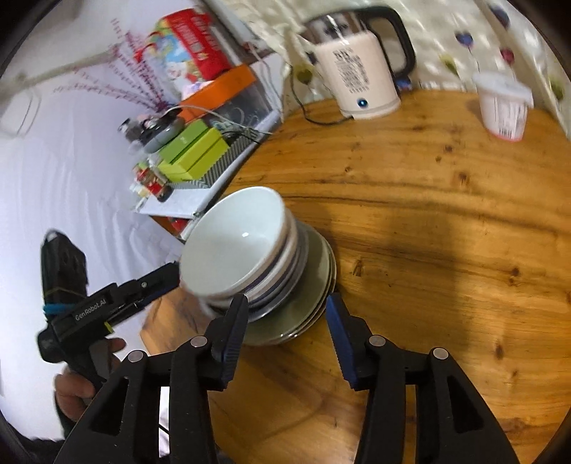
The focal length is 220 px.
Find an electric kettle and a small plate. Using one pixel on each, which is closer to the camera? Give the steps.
Electric kettle: pixel (355, 74), depth: about 30.6 cm
Small plate: pixel (306, 297), depth: about 19.1 cm
Compare the depths: 19.1 < 30.6
Closer to the camera: small plate
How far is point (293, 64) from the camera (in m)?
0.43
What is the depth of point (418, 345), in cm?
14.6
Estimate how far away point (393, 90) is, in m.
0.33
